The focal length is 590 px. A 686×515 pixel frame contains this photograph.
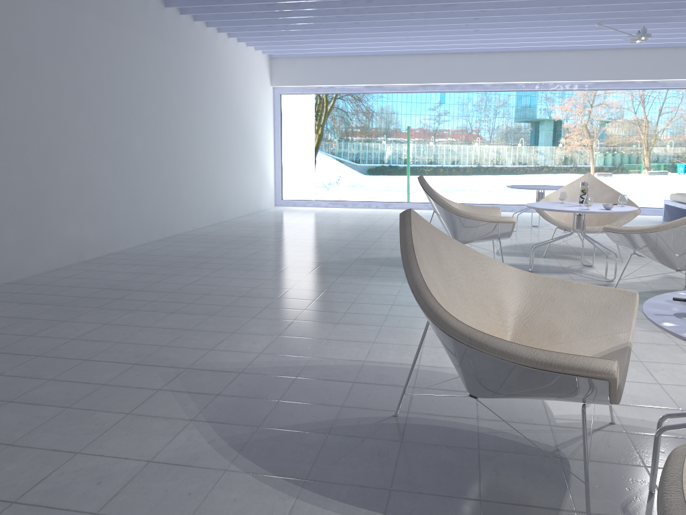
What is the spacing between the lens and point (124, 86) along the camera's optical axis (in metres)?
5.68

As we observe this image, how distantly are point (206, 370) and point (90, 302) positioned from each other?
155 centimetres

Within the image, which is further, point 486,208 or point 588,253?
point 588,253

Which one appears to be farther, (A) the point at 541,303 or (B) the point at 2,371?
(B) the point at 2,371

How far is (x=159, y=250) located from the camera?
5.72 m

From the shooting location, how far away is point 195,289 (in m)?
4.13

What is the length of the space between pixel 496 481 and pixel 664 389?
1105mm

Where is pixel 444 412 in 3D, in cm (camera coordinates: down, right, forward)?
(57, 38, 220)

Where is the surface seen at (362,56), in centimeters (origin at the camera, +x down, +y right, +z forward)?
(-320, 30, 947)

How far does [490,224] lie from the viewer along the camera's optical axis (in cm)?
448

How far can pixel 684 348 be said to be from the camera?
2.93 m

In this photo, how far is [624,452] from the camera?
6.28 ft

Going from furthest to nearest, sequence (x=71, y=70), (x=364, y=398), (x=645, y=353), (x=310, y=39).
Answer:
(x=310, y=39), (x=71, y=70), (x=645, y=353), (x=364, y=398)

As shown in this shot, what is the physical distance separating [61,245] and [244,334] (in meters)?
2.58

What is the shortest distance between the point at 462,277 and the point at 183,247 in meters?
4.33

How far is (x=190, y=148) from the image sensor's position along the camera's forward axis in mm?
7090

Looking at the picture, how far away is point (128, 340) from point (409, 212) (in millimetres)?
1750

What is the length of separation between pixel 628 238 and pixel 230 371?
8.96 feet

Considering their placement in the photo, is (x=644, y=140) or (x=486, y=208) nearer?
(x=486, y=208)

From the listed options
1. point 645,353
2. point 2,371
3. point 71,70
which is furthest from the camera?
point 71,70

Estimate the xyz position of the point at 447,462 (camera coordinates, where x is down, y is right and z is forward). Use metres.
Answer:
(0.64, 0.32, 1.85)

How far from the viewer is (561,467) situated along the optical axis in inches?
71.6

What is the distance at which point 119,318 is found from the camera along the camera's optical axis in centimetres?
340
